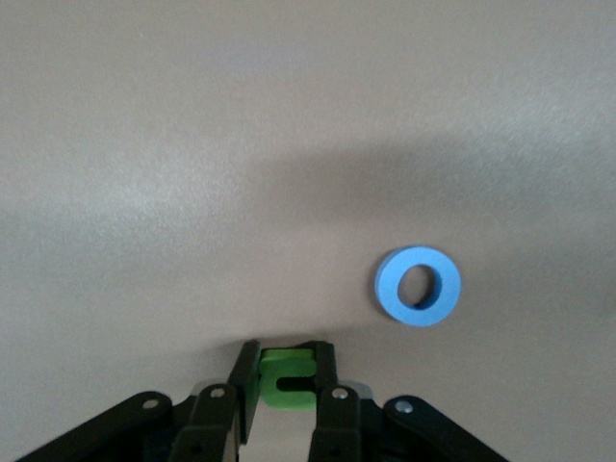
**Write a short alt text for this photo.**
A black gripper holds a green slotted piece near a blue ring on a plain gray surface.

**What depth does the camera see the spot at (289, 373) at?**
147 millimetres.

**Looking at this photo, what's the depth of pixel (115, 146)?**
150 millimetres.

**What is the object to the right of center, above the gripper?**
A blue ring

**camera to pixel (128, 116) distance pls**
149 millimetres.

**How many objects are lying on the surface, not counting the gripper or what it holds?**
Just one

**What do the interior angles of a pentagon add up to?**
The interior angles of a pentagon add up to 540 degrees.

